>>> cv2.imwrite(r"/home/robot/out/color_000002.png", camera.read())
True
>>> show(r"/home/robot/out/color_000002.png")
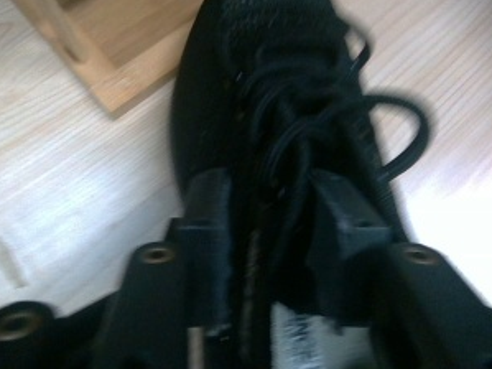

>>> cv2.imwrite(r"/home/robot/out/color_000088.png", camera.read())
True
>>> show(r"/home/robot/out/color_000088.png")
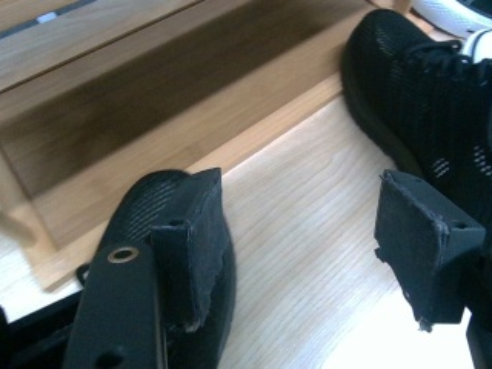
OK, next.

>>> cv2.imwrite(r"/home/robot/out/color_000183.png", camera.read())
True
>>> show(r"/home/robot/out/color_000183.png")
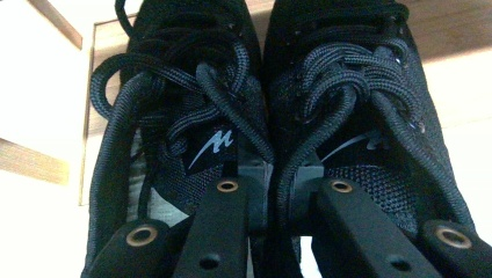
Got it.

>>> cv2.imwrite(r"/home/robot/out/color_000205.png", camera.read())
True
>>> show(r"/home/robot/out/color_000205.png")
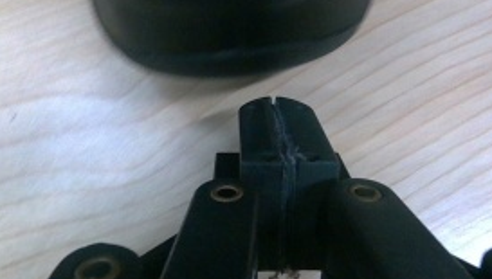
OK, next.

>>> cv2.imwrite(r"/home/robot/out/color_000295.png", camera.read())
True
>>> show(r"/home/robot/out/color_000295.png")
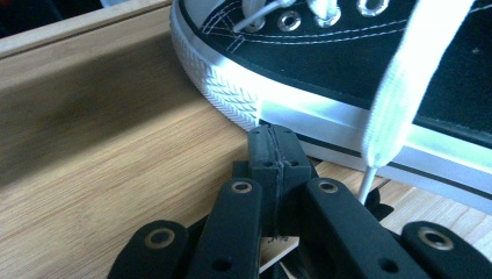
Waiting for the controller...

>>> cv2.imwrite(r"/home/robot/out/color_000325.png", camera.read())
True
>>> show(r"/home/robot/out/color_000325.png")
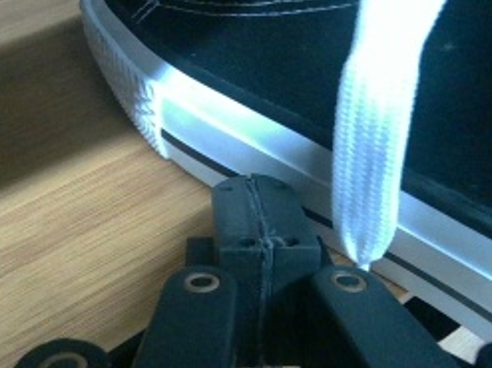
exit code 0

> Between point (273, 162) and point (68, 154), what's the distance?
3 inches.
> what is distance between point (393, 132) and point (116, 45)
3 inches.
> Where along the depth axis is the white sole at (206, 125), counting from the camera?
4 inches.
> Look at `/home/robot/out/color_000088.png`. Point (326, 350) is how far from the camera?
9 inches.
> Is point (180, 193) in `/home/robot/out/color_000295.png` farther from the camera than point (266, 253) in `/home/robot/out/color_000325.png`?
Yes.
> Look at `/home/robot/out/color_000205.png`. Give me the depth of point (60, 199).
5 inches.
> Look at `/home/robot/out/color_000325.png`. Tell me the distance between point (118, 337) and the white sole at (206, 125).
2 inches.
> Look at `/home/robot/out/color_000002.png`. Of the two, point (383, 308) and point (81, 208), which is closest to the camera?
Point (383, 308).
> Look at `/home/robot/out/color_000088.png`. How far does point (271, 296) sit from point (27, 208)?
8 inches.
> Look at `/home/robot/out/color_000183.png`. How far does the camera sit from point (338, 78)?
3 inches.
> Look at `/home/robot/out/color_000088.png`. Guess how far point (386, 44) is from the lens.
11 inches.
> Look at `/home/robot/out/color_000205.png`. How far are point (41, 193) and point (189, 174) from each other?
2 inches.
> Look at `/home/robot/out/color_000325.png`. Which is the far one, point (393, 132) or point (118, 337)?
Point (118, 337).
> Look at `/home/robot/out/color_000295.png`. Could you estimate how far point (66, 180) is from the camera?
4 inches.
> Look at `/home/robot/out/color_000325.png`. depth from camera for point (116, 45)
5 inches.
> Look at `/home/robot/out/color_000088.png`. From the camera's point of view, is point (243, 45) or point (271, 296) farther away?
Point (243, 45).
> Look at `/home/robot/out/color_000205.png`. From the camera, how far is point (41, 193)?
5 inches.
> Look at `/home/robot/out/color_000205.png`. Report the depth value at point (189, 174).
5 inches.
